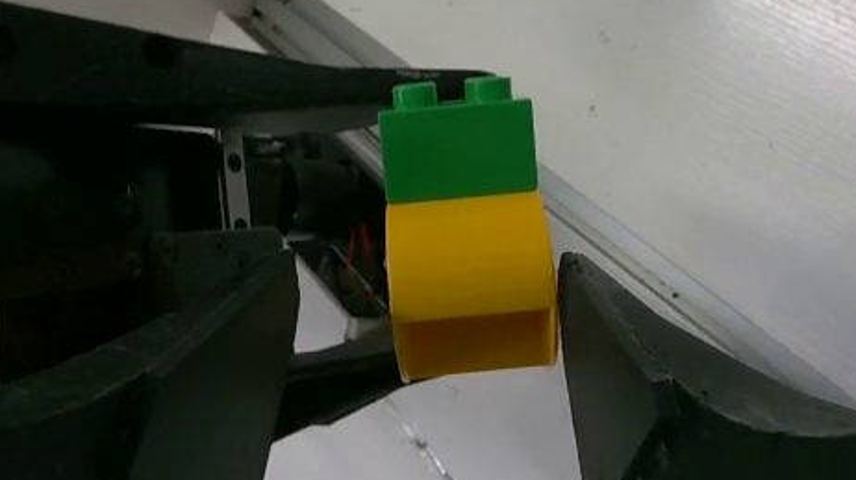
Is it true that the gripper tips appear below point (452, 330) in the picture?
No.
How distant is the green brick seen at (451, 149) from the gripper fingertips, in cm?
Looks like 2.5cm.
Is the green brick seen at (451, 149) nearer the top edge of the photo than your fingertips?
Yes.
